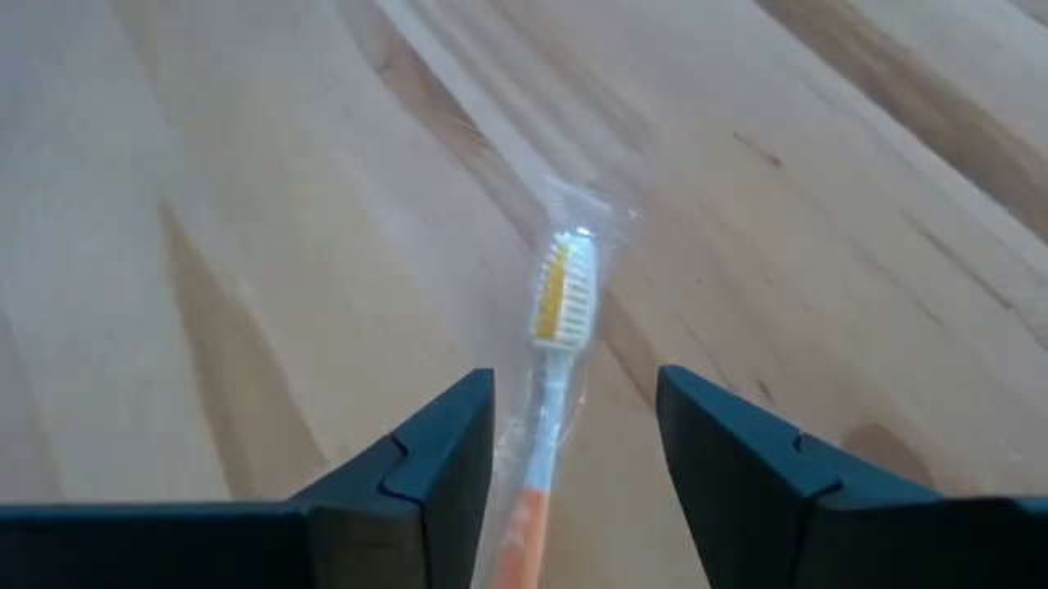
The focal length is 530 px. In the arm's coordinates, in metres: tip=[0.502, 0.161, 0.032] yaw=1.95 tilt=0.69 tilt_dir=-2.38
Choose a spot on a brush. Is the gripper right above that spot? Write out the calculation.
Brush: at (555, 350)
Where the gripper would land: (612, 398)
Error right in the image ≈ -0.014 m
Error up in the image ≈ 0.013 m
Image right, in the arm's axes = (cos(yaw), sin(yaw)) = (cos(1.95), sin(1.95)) = (-0.370, 0.929)
Image up, in the arm's axes = (-sin(yaw), cos(yaw)) = (-0.929, -0.370)
Move = error right · image right + error up · image up = -0.014 · (-0.370, 0.929) + 0.013 · (-0.929, -0.370) = (-0.007, -0.018) m
Goal = tip + move = (0.502, 0.161) + (-0.007, -0.018) = (0.495, 0.143) m
Length of the move = √((-0.007)² + (-0.018)²) = 0.019 m
Lined up (within 0.02 m)? 0.019 < 0.02, so yes
